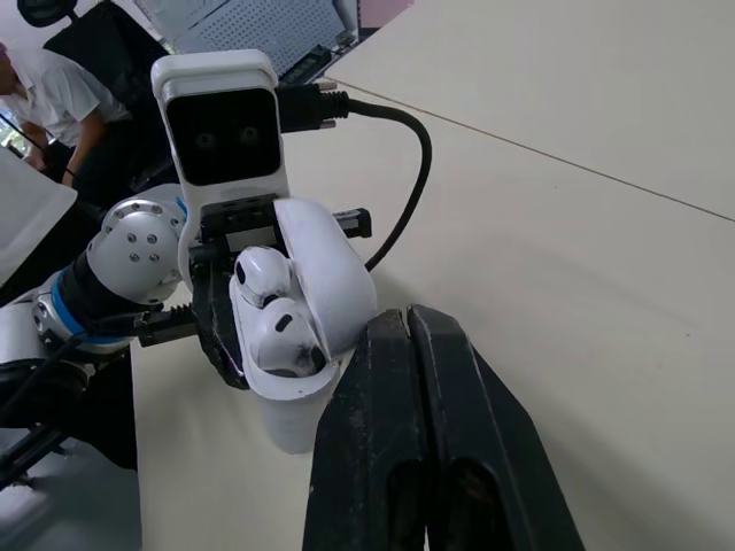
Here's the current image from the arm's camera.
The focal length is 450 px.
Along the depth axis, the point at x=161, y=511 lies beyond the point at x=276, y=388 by 20cm.
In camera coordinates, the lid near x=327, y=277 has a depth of 9cm.
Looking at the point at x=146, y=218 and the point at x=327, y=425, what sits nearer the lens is the point at x=327, y=425.
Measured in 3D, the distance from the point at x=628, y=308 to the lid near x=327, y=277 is 21cm.
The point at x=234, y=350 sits 13cm from the camera.
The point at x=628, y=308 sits 24cm from the camera.
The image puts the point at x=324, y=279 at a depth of 9cm.
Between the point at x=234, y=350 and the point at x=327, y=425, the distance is 7cm.
